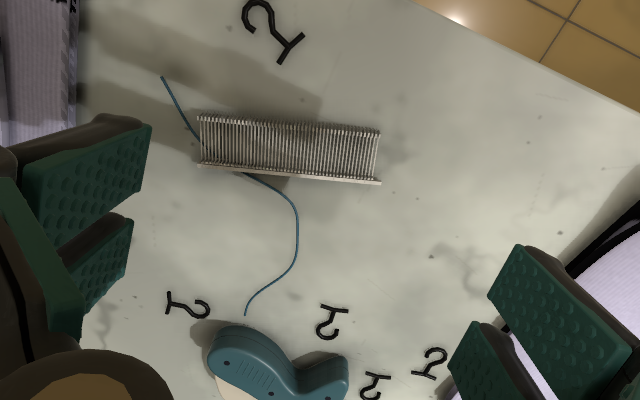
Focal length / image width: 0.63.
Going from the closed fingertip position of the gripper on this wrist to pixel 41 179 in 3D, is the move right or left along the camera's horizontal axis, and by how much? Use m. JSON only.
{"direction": "left", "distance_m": 0.047}

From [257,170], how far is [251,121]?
0.026m

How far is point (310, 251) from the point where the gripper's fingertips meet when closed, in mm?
113

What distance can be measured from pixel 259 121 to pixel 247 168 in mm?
26

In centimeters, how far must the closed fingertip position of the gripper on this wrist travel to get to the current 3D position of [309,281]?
12.6

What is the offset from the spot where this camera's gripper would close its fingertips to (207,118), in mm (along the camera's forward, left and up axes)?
(72, 54, 58)

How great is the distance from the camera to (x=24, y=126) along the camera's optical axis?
0.198 metres

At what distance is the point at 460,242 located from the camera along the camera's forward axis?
233 millimetres

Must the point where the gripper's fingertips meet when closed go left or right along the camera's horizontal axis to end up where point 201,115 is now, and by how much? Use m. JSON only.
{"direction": "left", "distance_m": 0.057}

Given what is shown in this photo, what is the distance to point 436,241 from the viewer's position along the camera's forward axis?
0.764ft

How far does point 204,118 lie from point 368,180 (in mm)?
88

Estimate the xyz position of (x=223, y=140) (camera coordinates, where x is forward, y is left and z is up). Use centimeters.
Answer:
(20.6, 4.9, 3.0)

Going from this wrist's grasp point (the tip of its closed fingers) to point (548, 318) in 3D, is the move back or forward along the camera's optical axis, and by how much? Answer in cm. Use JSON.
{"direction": "back", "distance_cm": 2.5}

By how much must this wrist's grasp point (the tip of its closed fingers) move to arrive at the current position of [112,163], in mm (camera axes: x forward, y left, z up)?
(-33, 47, 27)

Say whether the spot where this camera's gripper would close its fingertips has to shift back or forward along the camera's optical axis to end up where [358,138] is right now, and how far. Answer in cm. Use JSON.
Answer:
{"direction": "forward", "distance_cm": 8.0}

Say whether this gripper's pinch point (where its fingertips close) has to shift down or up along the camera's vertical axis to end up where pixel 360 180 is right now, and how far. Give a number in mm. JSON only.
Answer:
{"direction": "up", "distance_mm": 29}

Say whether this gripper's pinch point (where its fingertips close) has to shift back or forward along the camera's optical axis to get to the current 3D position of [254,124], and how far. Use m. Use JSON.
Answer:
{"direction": "forward", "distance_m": 0.070}

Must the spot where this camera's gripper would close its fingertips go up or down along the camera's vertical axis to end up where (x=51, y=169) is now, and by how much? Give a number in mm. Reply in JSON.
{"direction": "up", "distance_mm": 24}

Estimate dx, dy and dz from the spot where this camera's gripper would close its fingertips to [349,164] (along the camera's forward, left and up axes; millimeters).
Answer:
(82, -16, 37)

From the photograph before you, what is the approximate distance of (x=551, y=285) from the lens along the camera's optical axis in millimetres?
105
